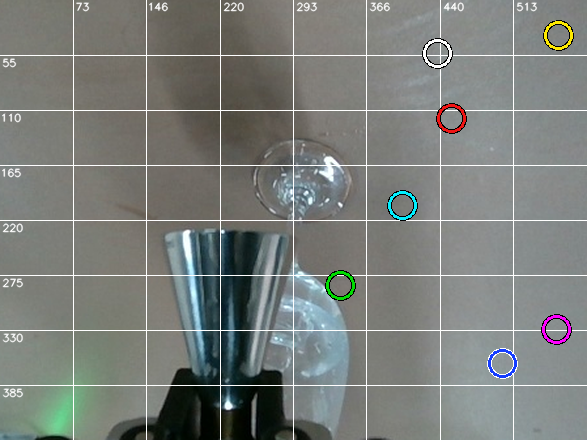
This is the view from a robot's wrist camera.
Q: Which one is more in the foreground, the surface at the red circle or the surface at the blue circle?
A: the surface at the red circle
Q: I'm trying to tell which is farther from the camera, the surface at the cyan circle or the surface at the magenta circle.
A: the surface at the magenta circle
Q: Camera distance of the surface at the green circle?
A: 41.8 cm
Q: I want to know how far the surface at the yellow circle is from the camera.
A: 27.5 cm
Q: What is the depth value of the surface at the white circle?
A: 28.8 cm
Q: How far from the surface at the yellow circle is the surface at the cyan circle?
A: 13.6 cm
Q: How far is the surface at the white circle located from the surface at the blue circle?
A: 30.0 cm
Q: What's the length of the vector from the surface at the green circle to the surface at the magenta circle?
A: 17.9 cm
